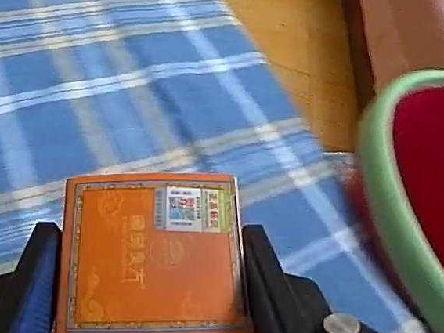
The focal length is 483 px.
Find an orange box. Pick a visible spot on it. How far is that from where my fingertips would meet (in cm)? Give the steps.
Where the fingertips would meet: pixel (154, 238), depth ≈ 13.1 cm
Orange box: pixel (154, 265), depth ≈ 10.2 cm
Ahead = object depth − fingertip depth = 10.2 − 13.1 = -2.9 cm
Right of the fingertips ≈ 0.0 cm
Down from the fingertips ≈ -0.1 cm
Straight-line distance = √(ahead² + right² + down²) = √((-2.9)² + 0.0² + (-0.1)²) = 2.9 cm
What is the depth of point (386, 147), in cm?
26.7
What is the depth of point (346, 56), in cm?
140.2
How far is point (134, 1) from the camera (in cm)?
37.8
